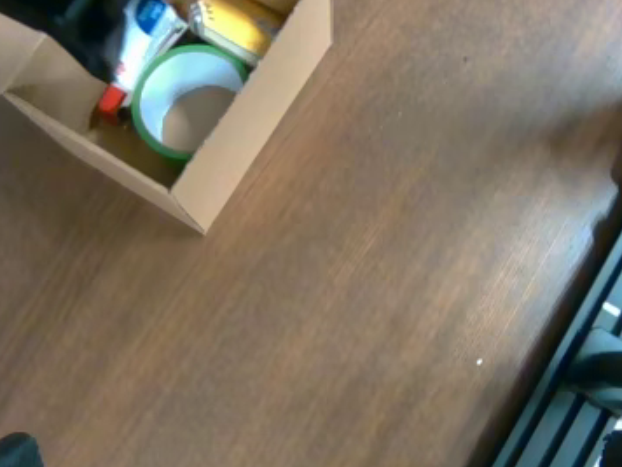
[INFO] the spot at (430, 340) z-depth: 42 cm.
[INFO] the spot at (182, 413) distance from lens: 42 cm.
[INFO] measured distance the spot at (477, 228) to the spot at (6, 366): 38 cm.
[INFO] depth at the spot at (544, 83): 46 cm.
[INFO] the spot at (138, 378) distance from lens: 42 cm.
[INFO] range to the spot at (477, 228): 44 cm.
[INFO] the spot at (6, 366) z distance from camera: 43 cm.
